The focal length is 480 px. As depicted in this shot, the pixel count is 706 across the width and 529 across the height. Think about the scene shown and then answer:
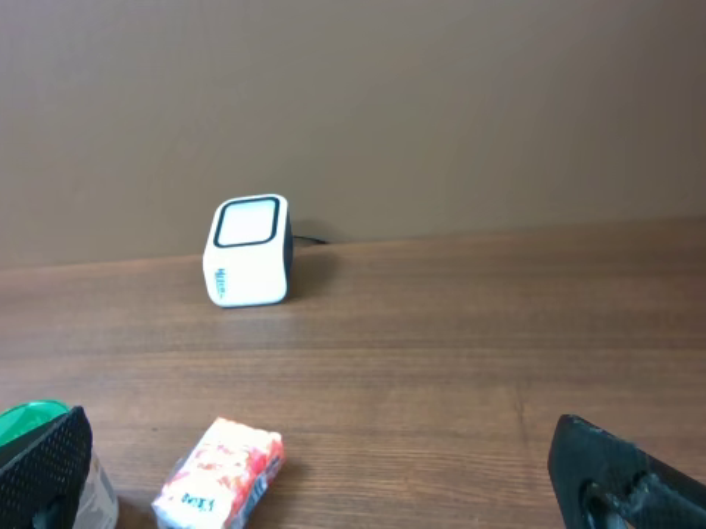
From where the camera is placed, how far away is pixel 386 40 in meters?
0.52

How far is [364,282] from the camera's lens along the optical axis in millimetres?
536

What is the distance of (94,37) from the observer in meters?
0.54

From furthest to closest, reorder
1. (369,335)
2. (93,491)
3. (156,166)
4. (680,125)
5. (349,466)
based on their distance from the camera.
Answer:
(156,166)
(680,125)
(369,335)
(349,466)
(93,491)

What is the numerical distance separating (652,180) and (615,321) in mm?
240

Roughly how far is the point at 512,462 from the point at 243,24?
1.637ft

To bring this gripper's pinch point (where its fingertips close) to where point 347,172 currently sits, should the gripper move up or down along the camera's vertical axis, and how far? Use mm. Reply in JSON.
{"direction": "up", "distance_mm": 149}

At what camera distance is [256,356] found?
1.428ft

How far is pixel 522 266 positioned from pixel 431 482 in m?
0.30

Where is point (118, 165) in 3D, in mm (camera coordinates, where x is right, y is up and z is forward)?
(-312, 132, 612)

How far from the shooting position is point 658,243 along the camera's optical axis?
538 millimetres

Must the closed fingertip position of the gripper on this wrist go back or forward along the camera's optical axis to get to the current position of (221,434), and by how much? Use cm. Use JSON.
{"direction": "forward", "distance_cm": 20.9}

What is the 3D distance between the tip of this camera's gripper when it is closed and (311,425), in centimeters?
27.0

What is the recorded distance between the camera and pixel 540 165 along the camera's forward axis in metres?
0.57

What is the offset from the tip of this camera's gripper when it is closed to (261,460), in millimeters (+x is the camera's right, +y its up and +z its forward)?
(-49, -84, 189)

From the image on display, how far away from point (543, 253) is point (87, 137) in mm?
582

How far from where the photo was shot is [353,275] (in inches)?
21.79

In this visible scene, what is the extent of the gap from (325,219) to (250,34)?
23.7 centimetres

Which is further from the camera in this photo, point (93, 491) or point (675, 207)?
point (675, 207)

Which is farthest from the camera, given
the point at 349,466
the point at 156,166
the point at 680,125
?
the point at 156,166

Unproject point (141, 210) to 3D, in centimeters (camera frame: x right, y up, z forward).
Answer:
(-29.3, 7.4, 64.2)

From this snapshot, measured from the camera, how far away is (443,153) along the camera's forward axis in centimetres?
57.3

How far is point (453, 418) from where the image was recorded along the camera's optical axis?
34.2 centimetres

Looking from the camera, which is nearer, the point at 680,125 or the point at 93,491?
the point at 93,491

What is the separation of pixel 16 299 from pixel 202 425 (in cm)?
42.4

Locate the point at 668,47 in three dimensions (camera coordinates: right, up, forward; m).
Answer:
(0.320, 0.221, 0.503)

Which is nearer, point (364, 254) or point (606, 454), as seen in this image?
point (606, 454)
